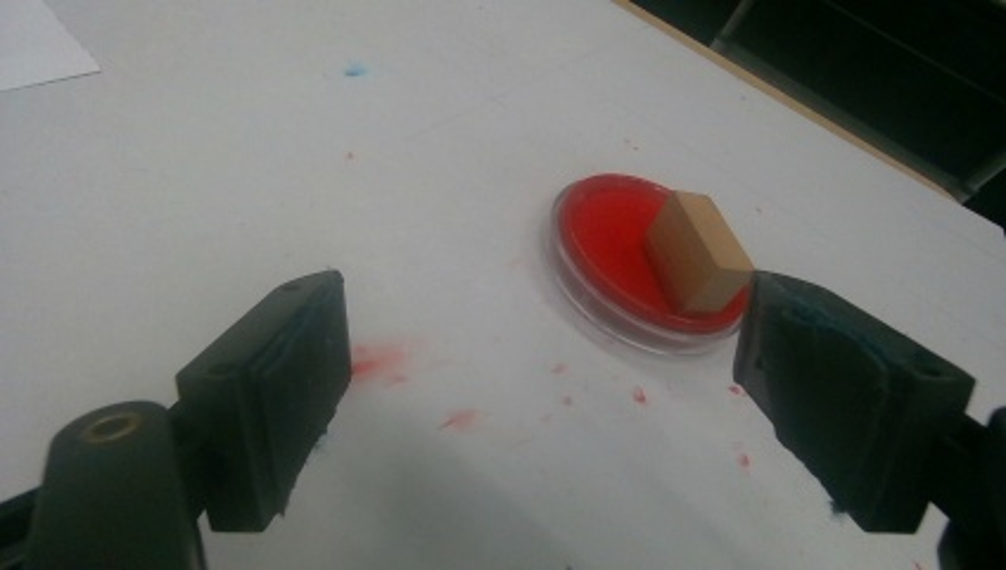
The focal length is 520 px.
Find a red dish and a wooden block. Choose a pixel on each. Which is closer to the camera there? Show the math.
Red dish: pixel (618, 233), depth: about 18.5 cm
Wooden block: pixel (696, 252), depth: about 15.8 cm
Compare the depths: 15.8 < 18.5
Answer: wooden block
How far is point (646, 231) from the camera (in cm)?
19.2
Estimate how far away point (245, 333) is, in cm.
7.2
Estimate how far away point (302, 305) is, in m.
0.08
